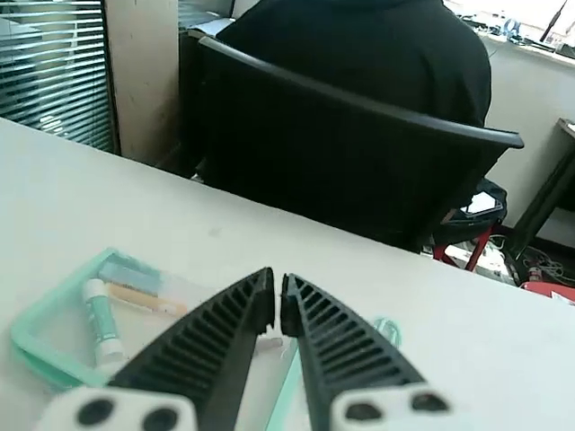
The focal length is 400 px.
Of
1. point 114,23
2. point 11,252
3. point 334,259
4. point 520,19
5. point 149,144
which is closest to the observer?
point 11,252

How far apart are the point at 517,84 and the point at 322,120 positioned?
189.9 centimetres

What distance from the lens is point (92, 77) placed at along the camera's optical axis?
1.130 m

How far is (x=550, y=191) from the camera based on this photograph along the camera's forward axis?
2.112 m

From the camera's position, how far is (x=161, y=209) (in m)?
0.495

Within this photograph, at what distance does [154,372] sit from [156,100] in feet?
4.802

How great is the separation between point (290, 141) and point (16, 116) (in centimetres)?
73.9

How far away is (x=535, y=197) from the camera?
2233 mm

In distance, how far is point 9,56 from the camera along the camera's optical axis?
87.4 cm

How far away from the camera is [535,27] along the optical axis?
6.606 feet

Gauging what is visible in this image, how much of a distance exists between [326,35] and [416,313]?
16.86 inches

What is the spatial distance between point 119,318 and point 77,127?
97.8 cm

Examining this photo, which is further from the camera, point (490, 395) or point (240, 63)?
point (240, 63)

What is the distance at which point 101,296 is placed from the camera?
0.352 metres

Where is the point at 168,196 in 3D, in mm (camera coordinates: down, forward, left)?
(-25, 522, 165)

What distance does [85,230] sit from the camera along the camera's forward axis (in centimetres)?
43.2

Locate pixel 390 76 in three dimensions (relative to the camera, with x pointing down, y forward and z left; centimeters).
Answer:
(-21.3, 62.2, -14.3)

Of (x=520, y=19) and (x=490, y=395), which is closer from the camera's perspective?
(x=490, y=395)

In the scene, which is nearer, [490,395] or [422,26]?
[490,395]

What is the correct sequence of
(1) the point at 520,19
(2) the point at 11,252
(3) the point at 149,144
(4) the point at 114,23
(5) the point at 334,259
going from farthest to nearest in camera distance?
1. (1) the point at 520,19
2. (3) the point at 149,144
3. (4) the point at 114,23
4. (5) the point at 334,259
5. (2) the point at 11,252

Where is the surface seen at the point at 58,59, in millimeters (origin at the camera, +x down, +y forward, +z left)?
(-386, 1002, 588)

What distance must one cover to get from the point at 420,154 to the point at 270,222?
0.244 m

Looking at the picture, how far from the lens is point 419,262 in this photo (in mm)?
550
